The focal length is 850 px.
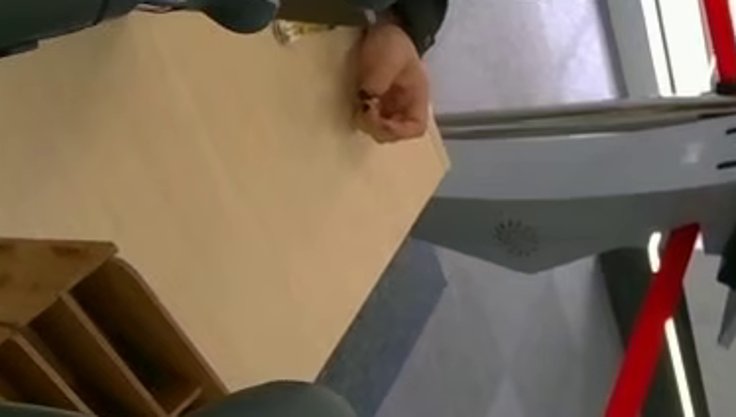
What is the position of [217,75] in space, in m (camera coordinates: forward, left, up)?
(0.644, 0.114, 0.101)

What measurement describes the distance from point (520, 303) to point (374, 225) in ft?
5.850

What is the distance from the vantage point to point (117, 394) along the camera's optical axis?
1.361 feet

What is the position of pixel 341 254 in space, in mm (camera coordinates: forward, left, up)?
(756, 24, -40)

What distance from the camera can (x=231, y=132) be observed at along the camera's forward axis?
64.9 centimetres

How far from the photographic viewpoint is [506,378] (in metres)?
2.395

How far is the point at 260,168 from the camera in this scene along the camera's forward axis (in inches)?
26.53

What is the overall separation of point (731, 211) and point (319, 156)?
84.5 centimetres

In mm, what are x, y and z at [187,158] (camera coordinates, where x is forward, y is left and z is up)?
(609, 129, 36)

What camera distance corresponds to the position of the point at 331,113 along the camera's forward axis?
0.757 m

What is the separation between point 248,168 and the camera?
26.07 inches

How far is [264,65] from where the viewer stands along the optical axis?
0.689 metres

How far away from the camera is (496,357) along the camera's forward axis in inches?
92.78

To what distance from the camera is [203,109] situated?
627 millimetres
